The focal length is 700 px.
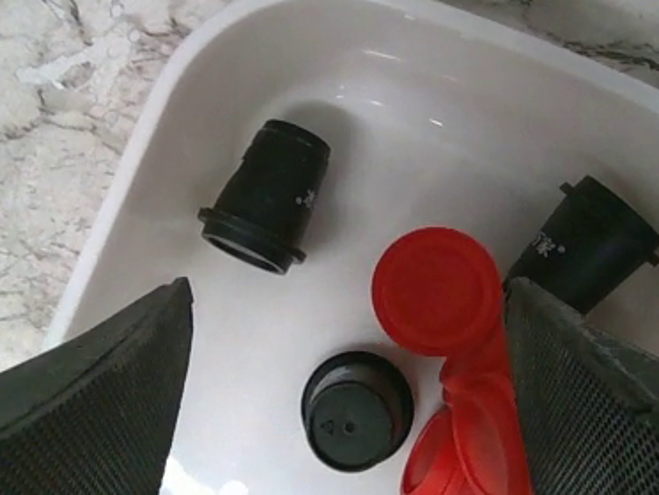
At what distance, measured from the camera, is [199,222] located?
0.23 metres

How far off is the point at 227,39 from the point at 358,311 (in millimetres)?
100

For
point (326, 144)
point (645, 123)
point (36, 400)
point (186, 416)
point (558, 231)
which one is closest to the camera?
point (36, 400)

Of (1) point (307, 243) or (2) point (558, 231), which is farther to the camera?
(1) point (307, 243)

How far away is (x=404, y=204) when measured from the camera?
233 mm

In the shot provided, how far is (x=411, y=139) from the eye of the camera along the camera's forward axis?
0.23 metres

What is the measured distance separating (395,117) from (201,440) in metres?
0.13

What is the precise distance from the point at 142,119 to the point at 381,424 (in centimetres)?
10.5

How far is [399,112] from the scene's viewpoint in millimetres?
232

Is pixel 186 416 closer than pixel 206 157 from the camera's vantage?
No

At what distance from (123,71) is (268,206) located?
8.6cm

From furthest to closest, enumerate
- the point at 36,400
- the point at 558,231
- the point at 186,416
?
1. the point at 186,416
2. the point at 558,231
3. the point at 36,400

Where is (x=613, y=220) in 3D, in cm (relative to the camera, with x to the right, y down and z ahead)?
(8.0, -0.8, 19.3)

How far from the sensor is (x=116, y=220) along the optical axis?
0.19m

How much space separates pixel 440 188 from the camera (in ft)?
0.76

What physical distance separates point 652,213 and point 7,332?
22.3 centimetres

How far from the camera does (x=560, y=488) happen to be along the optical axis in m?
0.11

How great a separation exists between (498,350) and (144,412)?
0.11m

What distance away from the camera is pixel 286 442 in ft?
0.79

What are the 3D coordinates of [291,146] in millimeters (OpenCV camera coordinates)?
(-12, -32, 216)

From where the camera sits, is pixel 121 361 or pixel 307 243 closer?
pixel 121 361

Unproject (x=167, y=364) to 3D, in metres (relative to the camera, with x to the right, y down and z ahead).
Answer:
(-0.030, 0.021, 0.130)

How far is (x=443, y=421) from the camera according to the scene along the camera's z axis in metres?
0.21
